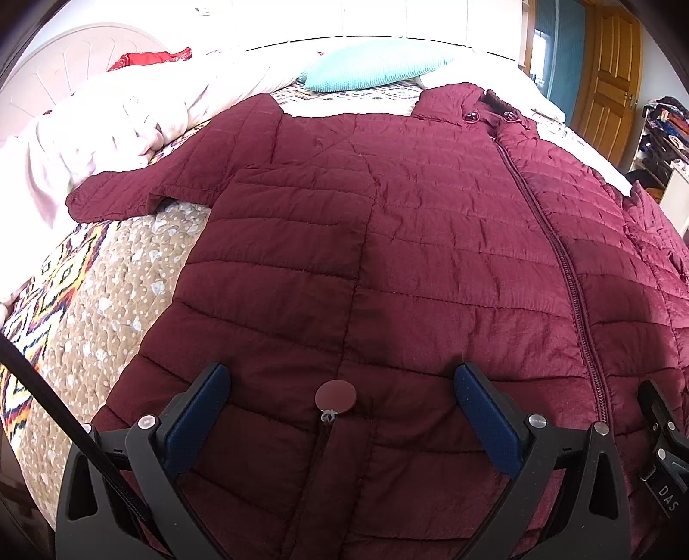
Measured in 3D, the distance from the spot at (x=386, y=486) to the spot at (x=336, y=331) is three inches.
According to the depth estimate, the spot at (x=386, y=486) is three inches from the camera.
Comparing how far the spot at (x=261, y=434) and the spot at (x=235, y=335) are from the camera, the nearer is the spot at (x=261, y=434).
